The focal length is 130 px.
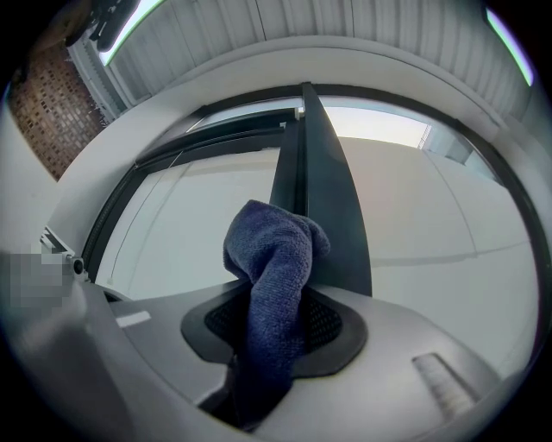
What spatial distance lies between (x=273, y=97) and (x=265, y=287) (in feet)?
4.172

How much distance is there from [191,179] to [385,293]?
0.570 m

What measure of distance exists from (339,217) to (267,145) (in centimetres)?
33.8

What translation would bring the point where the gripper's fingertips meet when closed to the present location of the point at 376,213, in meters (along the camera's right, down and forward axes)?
(0.204, -0.061, 0.112)

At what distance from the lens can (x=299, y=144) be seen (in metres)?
0.226

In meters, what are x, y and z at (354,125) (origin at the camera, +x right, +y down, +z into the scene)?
(0.402, -0.476, 0.530)

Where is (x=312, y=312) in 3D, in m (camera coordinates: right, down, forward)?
(0.024, 0.063, 0.074)

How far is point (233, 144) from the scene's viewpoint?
35.9 centimetres

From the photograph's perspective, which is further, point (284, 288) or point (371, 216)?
point (371, 216)

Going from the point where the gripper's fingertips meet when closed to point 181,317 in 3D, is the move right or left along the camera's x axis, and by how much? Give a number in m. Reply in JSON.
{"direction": "left", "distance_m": 0.037}

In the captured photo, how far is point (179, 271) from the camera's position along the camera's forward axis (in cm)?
22.6

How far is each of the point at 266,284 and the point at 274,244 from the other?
27 mm

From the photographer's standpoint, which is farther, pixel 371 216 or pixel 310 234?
pixel 371 216

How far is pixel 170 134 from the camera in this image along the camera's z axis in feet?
2.254

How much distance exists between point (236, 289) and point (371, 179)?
0.345 meters

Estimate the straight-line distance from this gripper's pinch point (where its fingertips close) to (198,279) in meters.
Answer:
0.187

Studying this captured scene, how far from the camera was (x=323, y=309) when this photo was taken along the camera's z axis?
0.210ft

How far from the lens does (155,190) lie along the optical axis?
417 millimetres

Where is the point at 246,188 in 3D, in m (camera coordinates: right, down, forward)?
(-0.074, -0.072, 0.313)

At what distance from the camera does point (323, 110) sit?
28.2cm

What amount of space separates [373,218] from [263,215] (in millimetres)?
226

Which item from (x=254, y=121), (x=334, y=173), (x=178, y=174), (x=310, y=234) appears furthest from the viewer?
(x=178, y=174)

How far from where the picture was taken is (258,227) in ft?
0.325

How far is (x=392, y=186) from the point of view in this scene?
0.803ft

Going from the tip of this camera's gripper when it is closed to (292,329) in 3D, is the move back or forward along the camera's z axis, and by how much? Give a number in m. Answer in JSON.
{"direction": "back", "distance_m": 0.036}

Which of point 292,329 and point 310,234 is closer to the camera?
point 292,329

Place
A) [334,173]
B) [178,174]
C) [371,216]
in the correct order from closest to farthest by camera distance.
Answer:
1. [334,173]
2. [371,216]
3. [178,174]
